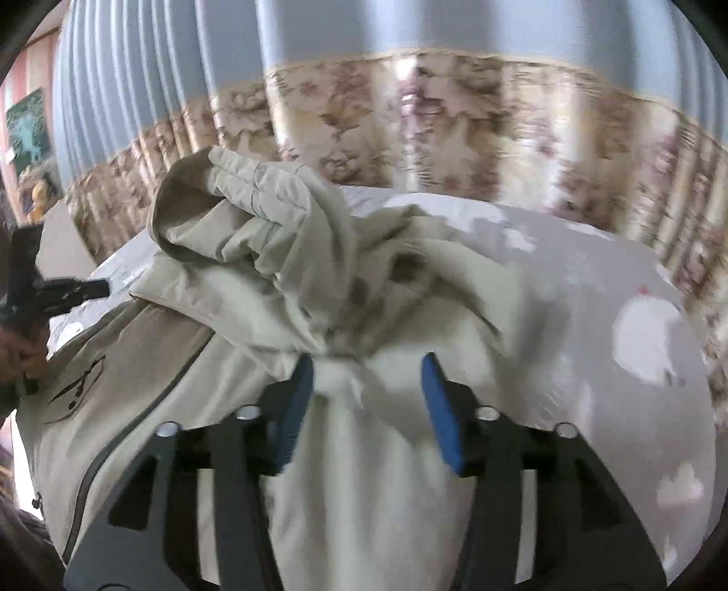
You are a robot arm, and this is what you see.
Point 291,435 is at a depth of 7.8 centimetres.
The distance between the lens and point 487,184 is 49.9 centimetres.
Point 302,343 sits 19.4 centimetres from the camera.
The estimated depth of point 287,72 from the camera is 38.1 centimetres.
The camera is separated from point 270,64 by 37.4 centimetres.
